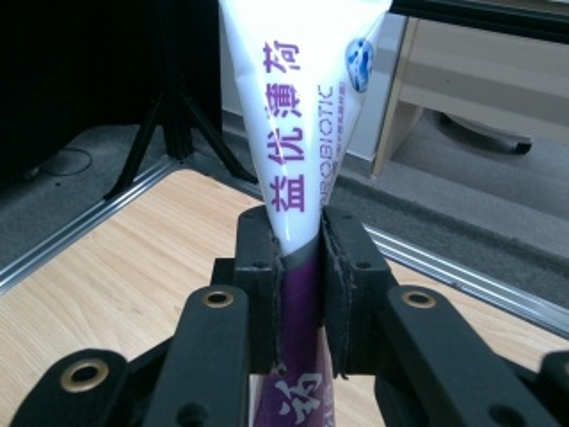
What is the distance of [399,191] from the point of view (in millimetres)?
1476

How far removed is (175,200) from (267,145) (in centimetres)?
43.6

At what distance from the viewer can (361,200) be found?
4.710ft

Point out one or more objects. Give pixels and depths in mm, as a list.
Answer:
- tube [303, 114]: 87 mm

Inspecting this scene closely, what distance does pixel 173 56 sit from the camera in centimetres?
129.9

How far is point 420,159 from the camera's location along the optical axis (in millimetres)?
1619

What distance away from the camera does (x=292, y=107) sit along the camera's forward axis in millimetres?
86

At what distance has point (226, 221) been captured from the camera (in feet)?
1.561

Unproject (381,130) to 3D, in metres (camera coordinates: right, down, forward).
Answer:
(0.347, -0.298, 1.413)

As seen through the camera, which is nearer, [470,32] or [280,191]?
[280,191]

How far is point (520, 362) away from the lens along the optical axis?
0.362 metres

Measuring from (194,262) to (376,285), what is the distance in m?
0.372

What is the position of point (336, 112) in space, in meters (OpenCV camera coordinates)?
(0.012, -0.023, 0.090)

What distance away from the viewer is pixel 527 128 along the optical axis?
117.8 centimetres

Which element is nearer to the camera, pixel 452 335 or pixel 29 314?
pixel 452 335

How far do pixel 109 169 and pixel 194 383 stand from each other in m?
1.638

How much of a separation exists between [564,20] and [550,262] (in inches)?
30.92

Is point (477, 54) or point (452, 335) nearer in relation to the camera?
point (452, 335)
